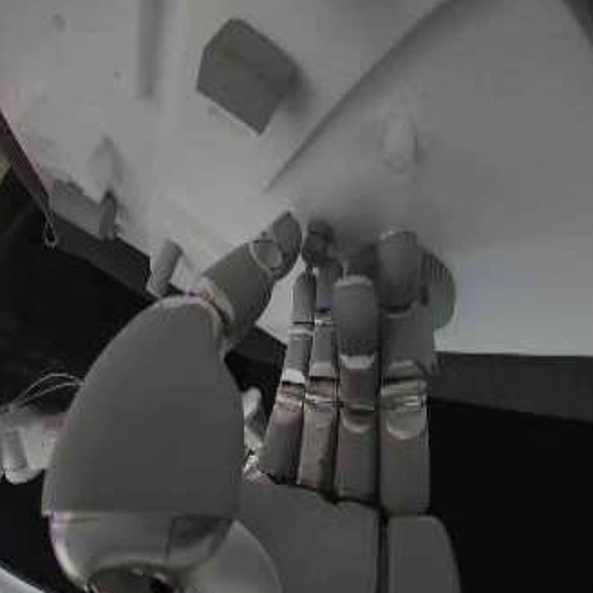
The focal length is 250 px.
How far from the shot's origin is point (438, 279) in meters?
0.108

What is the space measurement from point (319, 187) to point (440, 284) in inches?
2.59

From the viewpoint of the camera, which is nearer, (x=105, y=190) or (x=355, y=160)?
(x=355, y=160)

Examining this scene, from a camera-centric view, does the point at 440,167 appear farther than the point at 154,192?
No

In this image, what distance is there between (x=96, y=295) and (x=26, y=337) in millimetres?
272

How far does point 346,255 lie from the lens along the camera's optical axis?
138 millimetres

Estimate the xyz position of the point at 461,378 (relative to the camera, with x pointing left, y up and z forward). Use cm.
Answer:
(-16.4, -5.7, 21.0)

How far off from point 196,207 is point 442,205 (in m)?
0.132

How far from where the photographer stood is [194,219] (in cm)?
15.6

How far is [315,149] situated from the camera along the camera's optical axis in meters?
0.090

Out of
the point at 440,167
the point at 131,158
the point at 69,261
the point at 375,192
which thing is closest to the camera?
the point at 440,167

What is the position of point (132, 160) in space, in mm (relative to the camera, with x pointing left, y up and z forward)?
(96, 71, 123)

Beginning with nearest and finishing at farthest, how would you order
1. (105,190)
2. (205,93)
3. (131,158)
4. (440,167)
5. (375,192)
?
(205,93) < (440,167) < (375,192) < (131,158) < (105,190)

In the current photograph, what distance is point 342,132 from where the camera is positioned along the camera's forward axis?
0.264ft

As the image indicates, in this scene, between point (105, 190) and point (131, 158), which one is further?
point (105, 190)

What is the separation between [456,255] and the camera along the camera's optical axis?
0.331 feet

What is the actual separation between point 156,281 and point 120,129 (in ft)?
0.310

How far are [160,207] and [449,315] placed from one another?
0.620 feet

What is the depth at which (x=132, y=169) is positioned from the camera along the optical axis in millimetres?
130

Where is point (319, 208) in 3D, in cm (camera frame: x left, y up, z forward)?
(-1.1, 3.3, 11.6)

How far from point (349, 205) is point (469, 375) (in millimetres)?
184

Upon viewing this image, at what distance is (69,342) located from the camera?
53.9 cm

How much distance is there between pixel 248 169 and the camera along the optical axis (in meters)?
0.103
